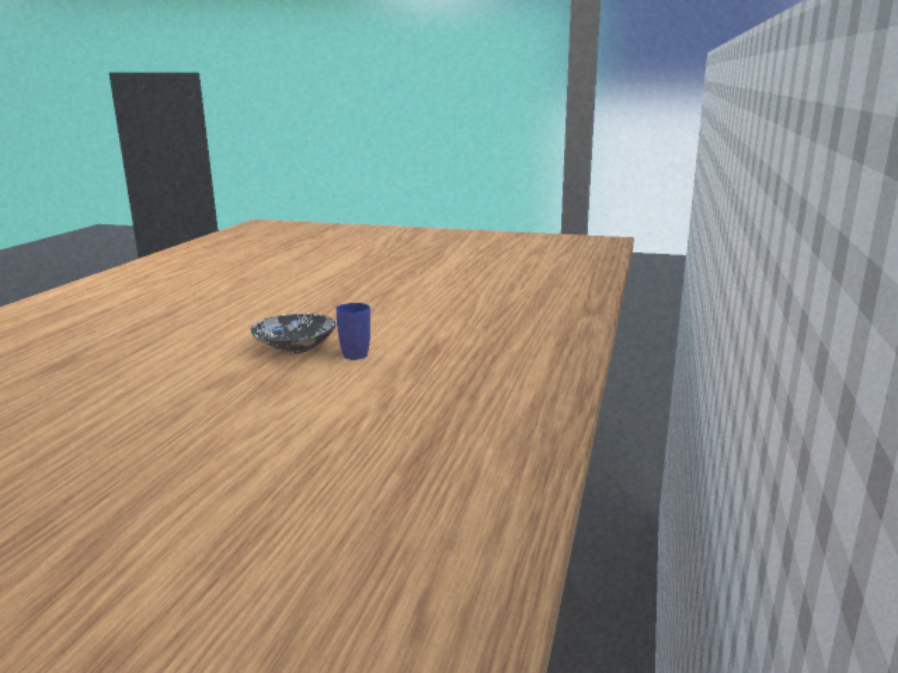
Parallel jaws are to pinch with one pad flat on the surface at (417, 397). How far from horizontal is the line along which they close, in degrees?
Around 90 degrees
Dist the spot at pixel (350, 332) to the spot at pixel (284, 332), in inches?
Around 6 inches
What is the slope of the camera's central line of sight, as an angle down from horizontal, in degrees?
Around 20 degrees
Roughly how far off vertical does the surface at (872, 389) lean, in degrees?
Around 0 degrees
